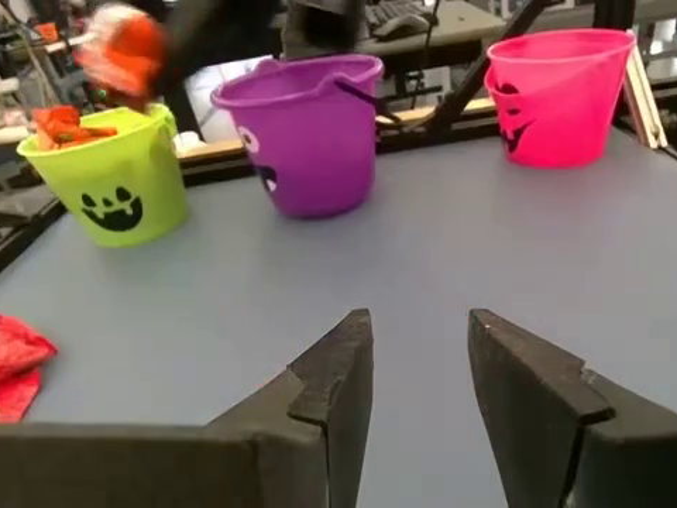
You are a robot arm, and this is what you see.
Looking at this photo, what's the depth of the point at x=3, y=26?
Approx. 359.4 centimetres.
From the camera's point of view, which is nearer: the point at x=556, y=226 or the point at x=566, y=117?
The point at x=556, y=226.
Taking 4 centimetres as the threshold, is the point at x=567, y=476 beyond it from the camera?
Yes.
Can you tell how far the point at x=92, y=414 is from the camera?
Approx. 31.1 centimetres.
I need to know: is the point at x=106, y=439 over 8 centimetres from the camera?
No.
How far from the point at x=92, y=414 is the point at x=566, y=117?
Approx. 48.2 centimetres.
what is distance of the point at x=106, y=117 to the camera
Approx. 54.2 centimetres.
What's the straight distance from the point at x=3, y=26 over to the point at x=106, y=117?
Approx. 405.6 centimetres.
